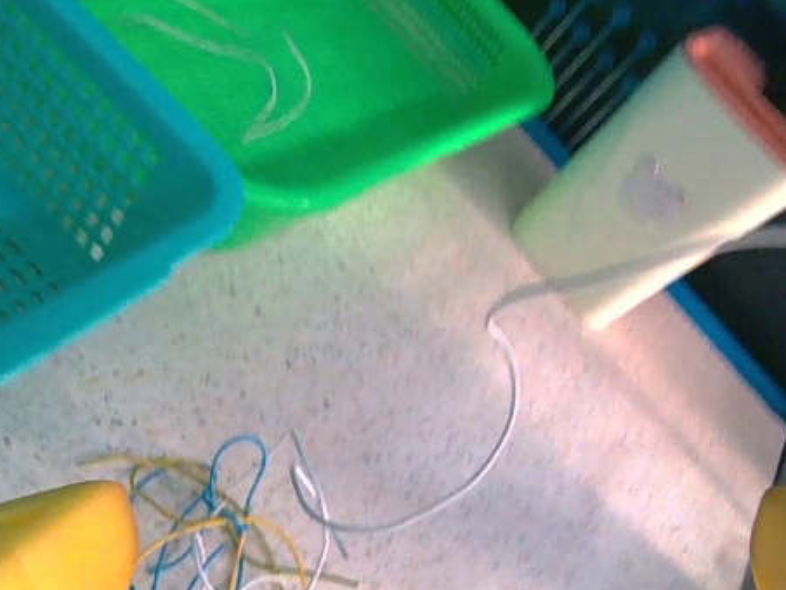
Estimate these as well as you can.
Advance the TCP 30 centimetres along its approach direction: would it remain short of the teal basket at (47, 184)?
No
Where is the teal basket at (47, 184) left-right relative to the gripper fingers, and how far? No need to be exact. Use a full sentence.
The lateral move that lines the hand up with the teal basket at (47, 184) is 19 centimetres left.
